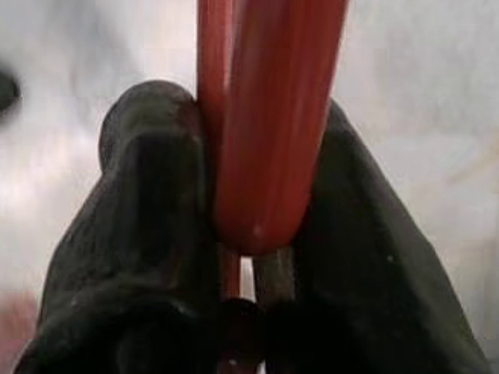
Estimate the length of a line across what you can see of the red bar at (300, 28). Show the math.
Actual size: about 1.0 cm
Endpoints: (239, 19), (340, 34)
Size in pixels = sqrt((340 - 239)^2 + (34 - 19)^2) = 102 px
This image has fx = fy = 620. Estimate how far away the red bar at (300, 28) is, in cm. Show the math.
Distance from the camera = focal length * actual size / size in pixels = 620 * 1.0 / 102 = 6.1 cm
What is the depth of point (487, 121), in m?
0.739
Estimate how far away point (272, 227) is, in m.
0.063
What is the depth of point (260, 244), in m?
0.064
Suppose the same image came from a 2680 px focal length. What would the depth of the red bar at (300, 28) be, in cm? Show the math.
Distance from the camera = focal length * actual size / size in pixels = 2680 * 1.0 / 102 = 26.3 cm
